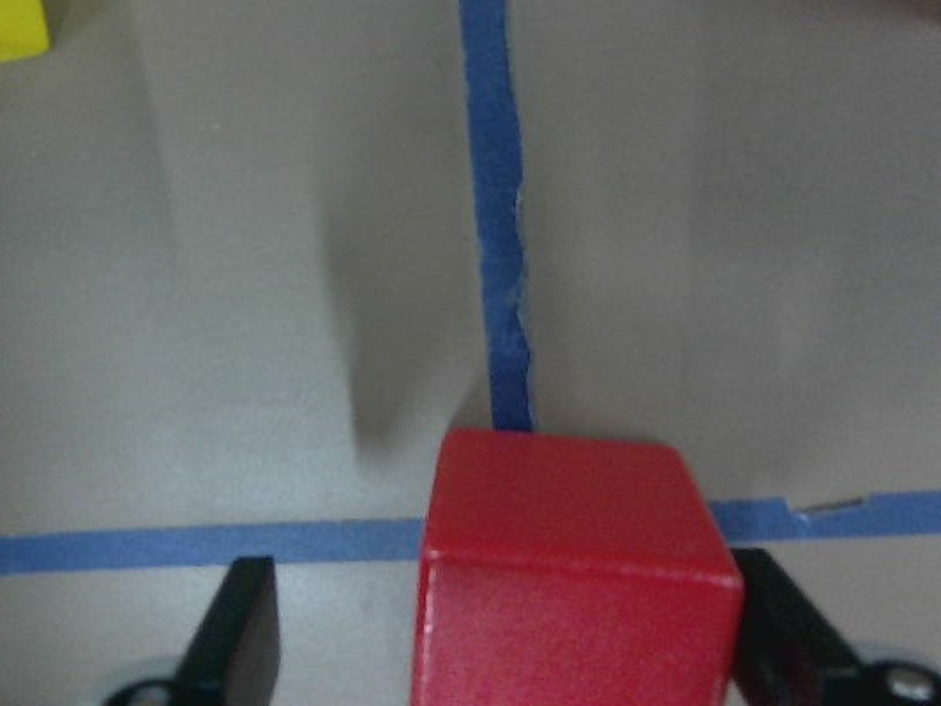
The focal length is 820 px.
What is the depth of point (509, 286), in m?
0.165
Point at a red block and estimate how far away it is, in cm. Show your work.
Pixel: (581, 581)
Opposite edges: (422, 566), (741, 588)
Size in the image = √((741 − 422)² + (588 − 566)²) = 320 px
Actual size ≈ 4.8 cm
Depth = focal length × actual size / size in the image = 820 × 4.8 / 320 = 12.3 cm
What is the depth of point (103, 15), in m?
0.160
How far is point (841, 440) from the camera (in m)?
0.166
